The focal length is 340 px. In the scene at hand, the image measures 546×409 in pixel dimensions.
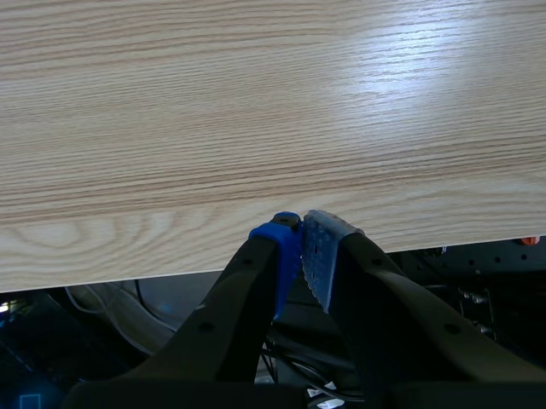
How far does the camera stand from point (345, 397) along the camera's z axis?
1.121 feet

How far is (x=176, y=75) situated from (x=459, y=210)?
17.3 centimetres

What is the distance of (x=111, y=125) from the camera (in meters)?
0.188

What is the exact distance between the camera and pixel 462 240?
17.6cm

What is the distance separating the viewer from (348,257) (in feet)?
0.317

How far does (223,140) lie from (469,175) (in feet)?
0.441

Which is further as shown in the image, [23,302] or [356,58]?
[23,302]

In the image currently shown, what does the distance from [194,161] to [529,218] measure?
182mm

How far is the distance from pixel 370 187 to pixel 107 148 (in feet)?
0.483

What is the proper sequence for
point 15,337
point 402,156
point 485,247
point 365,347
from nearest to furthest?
point 365,347 → point 402,156 → point 485,247 → point 15,337

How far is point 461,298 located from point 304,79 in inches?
12.19

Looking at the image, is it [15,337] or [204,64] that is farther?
[15,337]

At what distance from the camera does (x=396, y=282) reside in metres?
0.080

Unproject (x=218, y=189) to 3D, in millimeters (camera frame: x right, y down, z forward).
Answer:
(-31, -12, 183)

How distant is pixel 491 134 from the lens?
17.9 cm

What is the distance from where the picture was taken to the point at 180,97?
0.617 feet

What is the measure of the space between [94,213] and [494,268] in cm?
39.7

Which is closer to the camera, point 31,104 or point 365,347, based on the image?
point 365,347

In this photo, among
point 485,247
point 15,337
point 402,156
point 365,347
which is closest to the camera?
point 365,347

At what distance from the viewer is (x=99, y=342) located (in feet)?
2.445

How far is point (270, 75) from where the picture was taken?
0.187m

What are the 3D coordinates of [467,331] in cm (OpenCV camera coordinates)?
(3.8, 2.4, 6.5)

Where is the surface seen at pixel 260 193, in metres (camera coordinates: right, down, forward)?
(-0.008, -0.010, 0.182)
